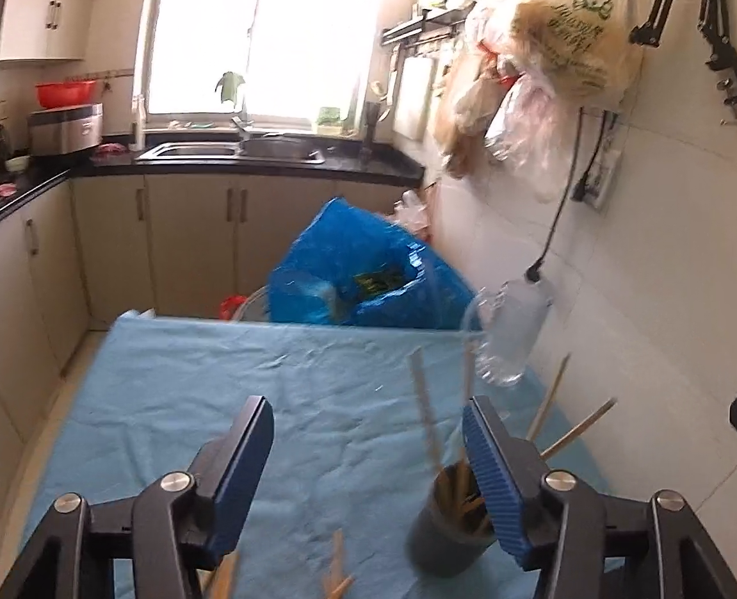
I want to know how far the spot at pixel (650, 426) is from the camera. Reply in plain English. In camera coordinates, the spot at pixel (650, 426) has a depth of 47.5cm.
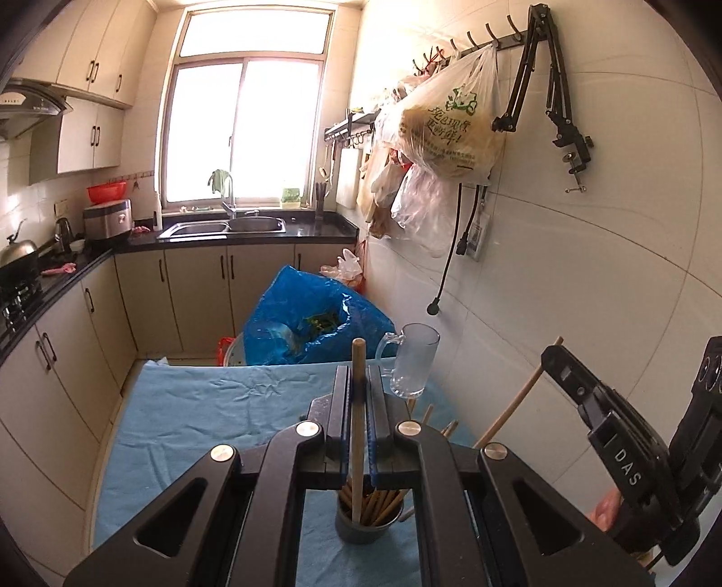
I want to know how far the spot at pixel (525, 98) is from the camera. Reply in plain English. In camera coordinates, the spot at pixel (525, 98) has a depth of 38.3cm.
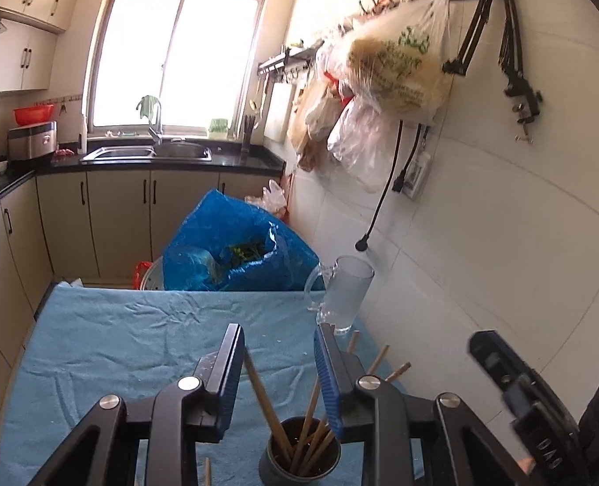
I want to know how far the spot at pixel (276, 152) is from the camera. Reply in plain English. In camera coordinates, the spot at pixel (276, 152) has a depth of 157.7cm.
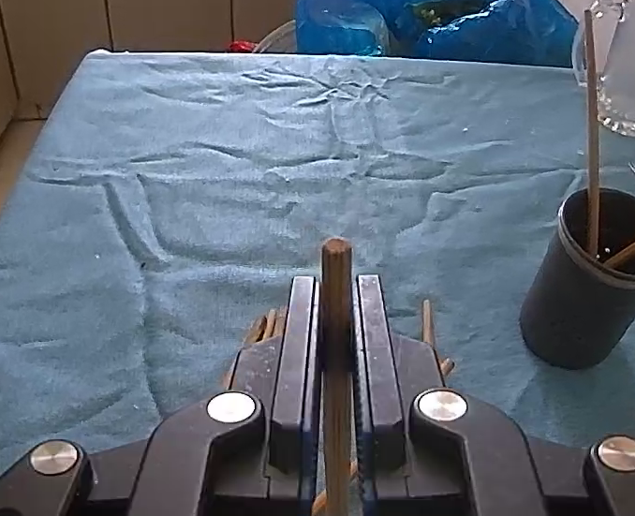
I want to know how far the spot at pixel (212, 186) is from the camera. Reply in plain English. In camera coordinates, the spot at pixel (212, 186) has a depth of 47.2cm.
